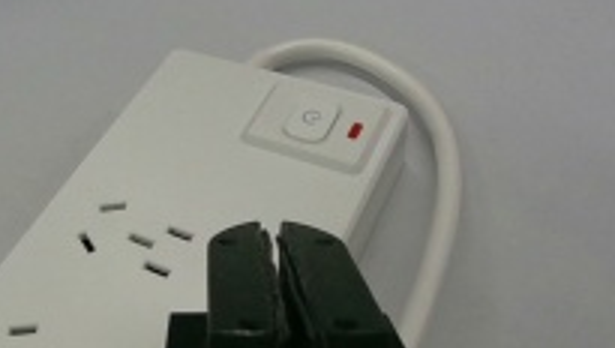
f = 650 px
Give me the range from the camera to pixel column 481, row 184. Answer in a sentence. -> The distance from the camera to pixel column 481, row 184 is 0.218 metres.
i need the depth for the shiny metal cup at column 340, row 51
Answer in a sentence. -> I can't see the shiny metal cup here.
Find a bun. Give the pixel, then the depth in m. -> I don't see a bun.
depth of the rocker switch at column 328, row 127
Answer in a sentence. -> The distance between the camera and the rocker switch at column 328, row 127 comes out to 0.199 metres.
